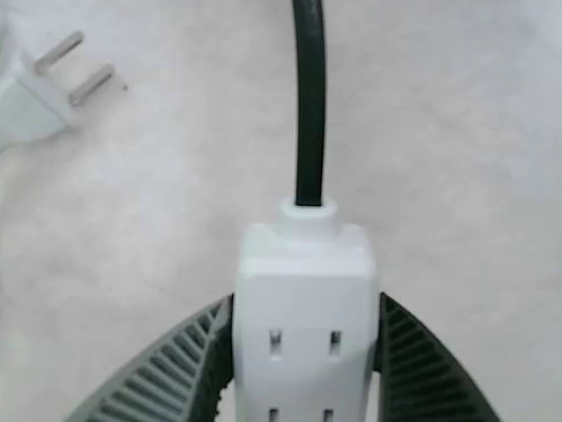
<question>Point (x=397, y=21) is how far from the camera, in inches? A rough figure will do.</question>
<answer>6</answer>
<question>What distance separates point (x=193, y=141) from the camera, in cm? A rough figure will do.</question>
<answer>15</answer>
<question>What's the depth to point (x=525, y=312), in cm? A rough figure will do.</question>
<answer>16</answer>
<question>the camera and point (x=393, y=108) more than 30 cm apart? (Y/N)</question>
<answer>N</answer>
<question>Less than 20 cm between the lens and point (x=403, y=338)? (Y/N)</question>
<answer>Y</answer>
